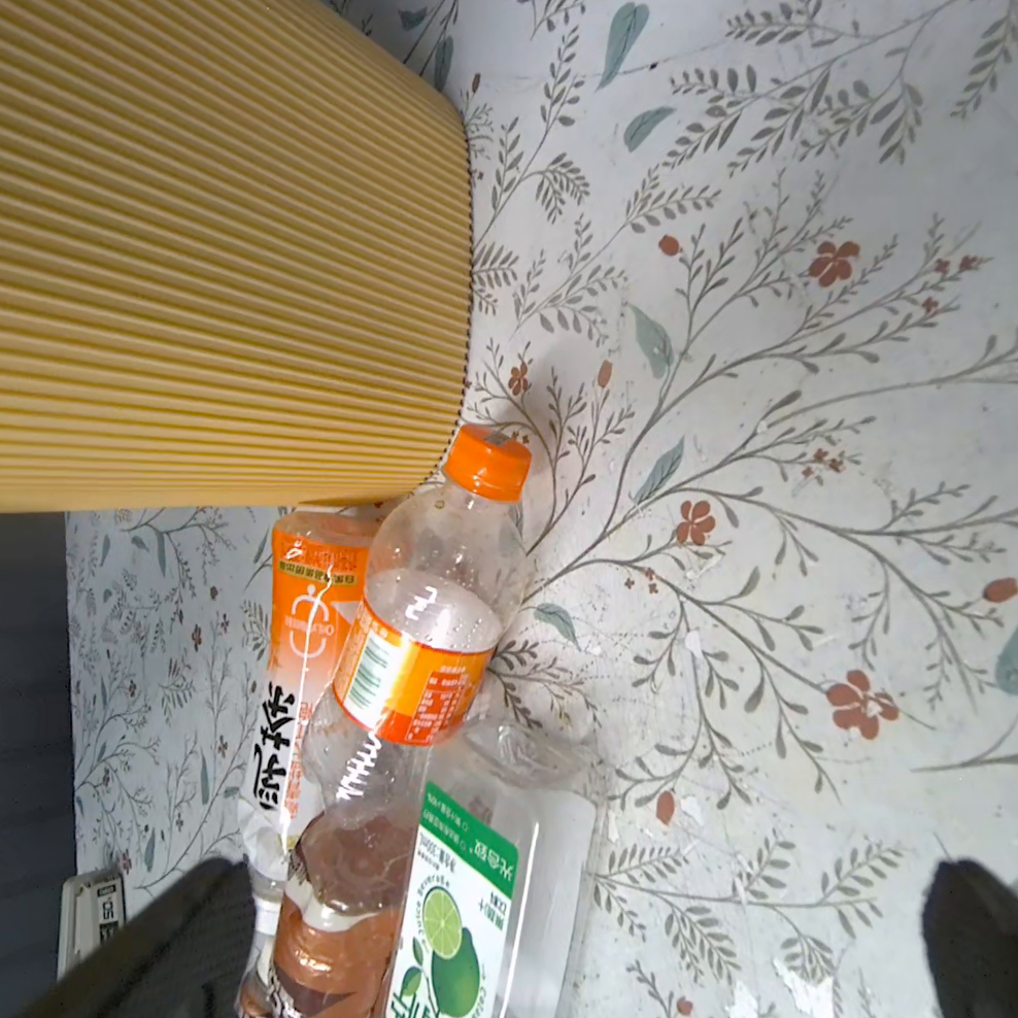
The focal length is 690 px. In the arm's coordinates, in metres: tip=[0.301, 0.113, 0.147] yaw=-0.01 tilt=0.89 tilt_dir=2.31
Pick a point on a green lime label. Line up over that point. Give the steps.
Green lime label: pixel (444, 961)
Where the gripper would land: (890, 741)
Error right in the image ≈ -0.152 m
Error up in the image ≈ -0.085 m
Image right, in the arm's axes = (cos(yaw), sin(yaw)) = (cos(-0.01), sin(-0.01)) = (1.000, -0.010)
Image up, in the arm's axes = (-sin(yaw), cos(yaw)) = (0.010, 1.000)
Move = error right × image right + error up × image up = -0.152 × (1.000, -0.010) + (-0.085) × (0.010, 1.000) = (-0.153, -0.083) m
New position = tip + move = (0.301, 0.113) + (-0.153, -0.083) = (0.148, 0.030) m
Distance to move = √((-0.153)² + (-0.083)²) = 0.174 m
Lined up before moving (within 0.02 m)? 0.174 ≥ 0.02, so no
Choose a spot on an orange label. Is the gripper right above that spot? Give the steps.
Orange label: pixel (403, 686)
Where the gripper would land: (890, 741)
Error right in the image ≈ -0.159 m
Error up in the image ≈ 0.009 m
Image right, in the arm's axes = (cos(yaw), sin(yaw)) = (cos(-0.01), sin(-0.01)) = (1.000, -0.010)
Image up, in the arm's axes = (-sin(yaw), cos(yaw)) = (0.010, 1.000)
Move = error right × image right + error up × image up = -0.159 × (1.000, -0.010) + 0.009 × (0.010, 1.000) = (-0.159, 0.011) m
New position = tip + move = (0.301, 0.113) + (-0.159, 0.011) = (0.142, 0.124) m
Distance to move = √((-0.159)² + 0.011²) = 0.159 m
Lined up (within 0.02 m)? 0.159 ≥ 0.02, so no
